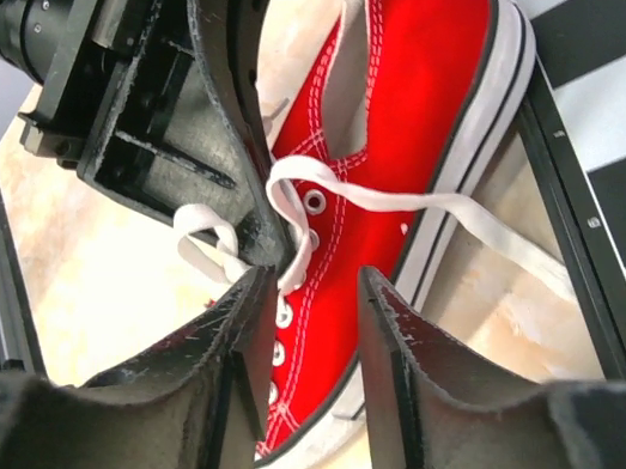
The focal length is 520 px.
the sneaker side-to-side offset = 3.2 cm to the right
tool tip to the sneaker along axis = 6.5 cm
